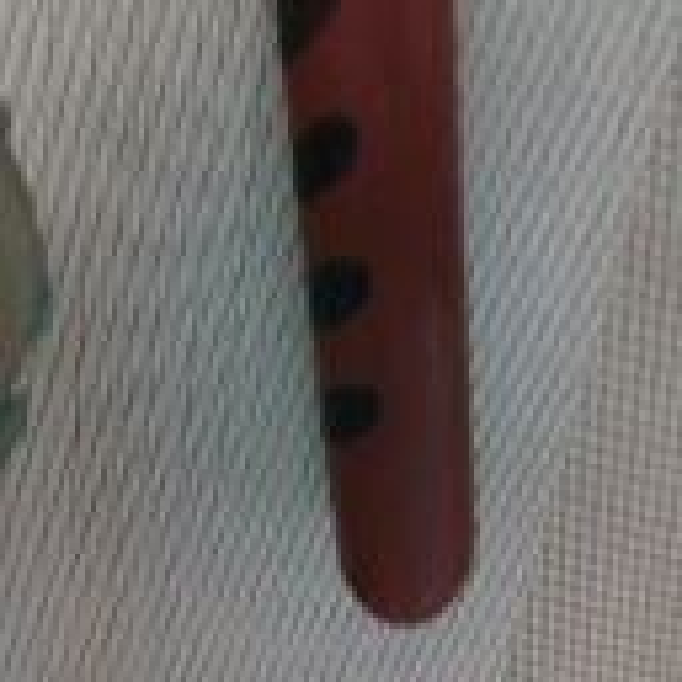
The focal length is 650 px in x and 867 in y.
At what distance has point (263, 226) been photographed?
0.335 ft

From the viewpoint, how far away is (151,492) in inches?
4.52

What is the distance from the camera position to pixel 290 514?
0.382ft

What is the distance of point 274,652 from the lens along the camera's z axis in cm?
12.5

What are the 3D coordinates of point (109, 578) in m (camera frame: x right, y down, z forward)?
(-0.042, 0.032, 0.120)

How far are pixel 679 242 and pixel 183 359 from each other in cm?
8.2

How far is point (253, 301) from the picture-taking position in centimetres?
10.5

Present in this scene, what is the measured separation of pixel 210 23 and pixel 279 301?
0.107 ft

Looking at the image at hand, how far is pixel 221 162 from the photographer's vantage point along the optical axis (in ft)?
0.33

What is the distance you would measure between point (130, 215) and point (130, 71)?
0.02 meters

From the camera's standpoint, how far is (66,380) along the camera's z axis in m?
0.11

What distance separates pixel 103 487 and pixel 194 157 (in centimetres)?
4.7

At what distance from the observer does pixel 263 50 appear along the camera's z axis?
9.5cm

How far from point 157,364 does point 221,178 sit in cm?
2.6

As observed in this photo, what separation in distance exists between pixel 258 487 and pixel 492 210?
0.175 ft

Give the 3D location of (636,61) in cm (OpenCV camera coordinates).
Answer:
(4.4, -3.2, 9.8)

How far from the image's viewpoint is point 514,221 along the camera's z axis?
0.342ft

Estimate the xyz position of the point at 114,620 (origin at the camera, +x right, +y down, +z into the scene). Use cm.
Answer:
(-4.2, 3.8, 12.2)
